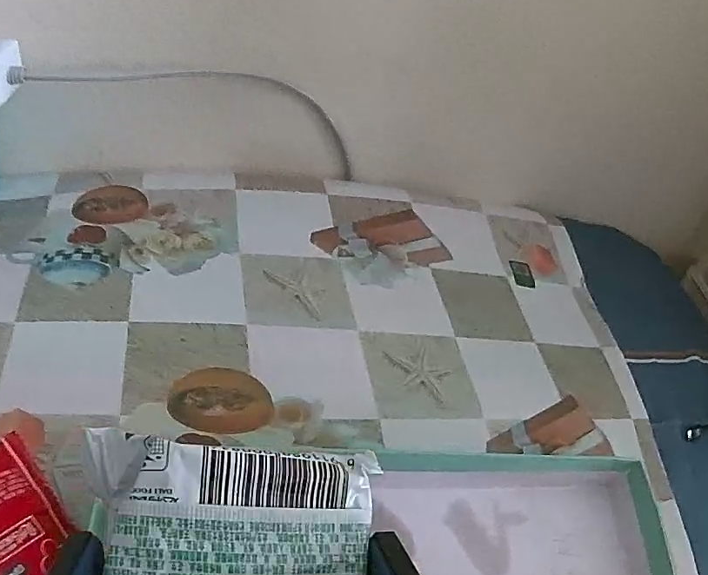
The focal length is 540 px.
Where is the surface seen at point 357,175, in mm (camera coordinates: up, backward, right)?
(94, -440, 6)

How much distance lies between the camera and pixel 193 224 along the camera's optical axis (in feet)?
1.15

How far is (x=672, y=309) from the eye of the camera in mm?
475

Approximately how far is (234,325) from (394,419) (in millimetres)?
104

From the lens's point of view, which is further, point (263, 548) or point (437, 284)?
point (437, 284)

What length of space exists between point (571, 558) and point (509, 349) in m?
0.14

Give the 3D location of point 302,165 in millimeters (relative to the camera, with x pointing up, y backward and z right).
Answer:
(98, -421, -38)

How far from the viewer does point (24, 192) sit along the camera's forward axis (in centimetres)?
33.9

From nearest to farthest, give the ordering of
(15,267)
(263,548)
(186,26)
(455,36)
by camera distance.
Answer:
(263,548) < (15,267) < (186,26) < (455,36)

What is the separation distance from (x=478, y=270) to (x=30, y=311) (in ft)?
1.01

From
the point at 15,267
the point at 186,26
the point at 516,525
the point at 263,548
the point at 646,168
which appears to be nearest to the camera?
the point at 263,548

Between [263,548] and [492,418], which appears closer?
[263,548]

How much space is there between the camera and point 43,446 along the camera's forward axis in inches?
8.37

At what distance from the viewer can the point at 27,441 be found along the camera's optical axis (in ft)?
0.69

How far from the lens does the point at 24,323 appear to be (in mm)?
259

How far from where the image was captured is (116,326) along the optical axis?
27.5 cm

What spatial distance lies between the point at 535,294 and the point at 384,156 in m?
0.16

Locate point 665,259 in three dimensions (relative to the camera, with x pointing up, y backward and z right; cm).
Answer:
(5.6, -58.9, 39.2)

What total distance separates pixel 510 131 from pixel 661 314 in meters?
0.22

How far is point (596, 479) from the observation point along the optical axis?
0.925 feet

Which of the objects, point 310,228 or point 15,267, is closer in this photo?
point 15,267

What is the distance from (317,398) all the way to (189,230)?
0.491 feet

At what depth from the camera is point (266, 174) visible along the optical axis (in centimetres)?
40.7
